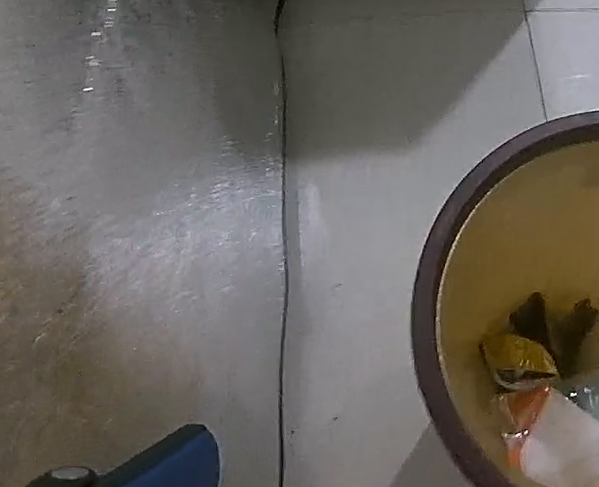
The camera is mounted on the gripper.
Input: Guess how far pixel (318, 407) is from the lens.
Options: 16.0 inches | 11.1 inches | 7.7 inches | 23.0 inches
Output: 23.0 inches
Input: What's the camera's distance to pixel (572, 318)?
Options: 34.1 inches | 20.9 inches
Output: 20.9 inches
Input: If you measured from the camera, would pixel (286, 67) or pixel (54, 329) be closer?
Options: pixel (286, 67) | pixel (54, 329)
Output: pixel (54, 329)
Input: What is the depth value of pixel (480, 372)?
Options: 12.3 inches | 21.2 inches
Output: 21.2 inches
Input: If you measured from the camera, how much farther would pixel (287, 150) be than pixel (506, 436)?
Options: 13.6 inches | 8.3 inches | 22.2 inches | 5.1 inches
Output: 8.3 inches
Input: For the log: distance between pixel (506, 436) and pixel (318, 407)?
Options: 13.8 inches | 6.7 inches | 3.2 inches
Output: 6.7 inches
